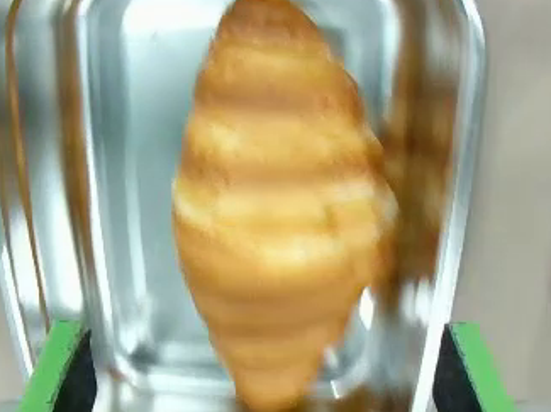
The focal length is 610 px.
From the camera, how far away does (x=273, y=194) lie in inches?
6.45

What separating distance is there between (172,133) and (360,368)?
0.113 meters

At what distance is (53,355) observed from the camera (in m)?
0.119

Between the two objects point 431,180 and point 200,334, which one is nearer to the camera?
point 431,180

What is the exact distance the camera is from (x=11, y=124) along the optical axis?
0.158 metres

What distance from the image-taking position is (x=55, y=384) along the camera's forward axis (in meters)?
0.111

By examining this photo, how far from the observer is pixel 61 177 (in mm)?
188

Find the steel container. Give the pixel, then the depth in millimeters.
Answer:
(51, 185), 184 millimeters

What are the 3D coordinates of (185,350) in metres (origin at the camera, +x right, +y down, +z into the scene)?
(-0.035, 0.057, 0.237)

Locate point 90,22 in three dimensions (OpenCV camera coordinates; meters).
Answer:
(-0.059, -0.058, 0.183)

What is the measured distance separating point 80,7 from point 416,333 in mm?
143

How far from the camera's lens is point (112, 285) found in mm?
227

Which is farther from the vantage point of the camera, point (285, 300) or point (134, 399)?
point (134, 399)

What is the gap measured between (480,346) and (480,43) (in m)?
0.066

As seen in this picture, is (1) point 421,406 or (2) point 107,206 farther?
(2) point 107,206

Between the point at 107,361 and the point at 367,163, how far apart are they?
131 mm

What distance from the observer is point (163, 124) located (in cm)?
20.2

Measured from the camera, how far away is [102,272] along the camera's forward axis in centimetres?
22.2
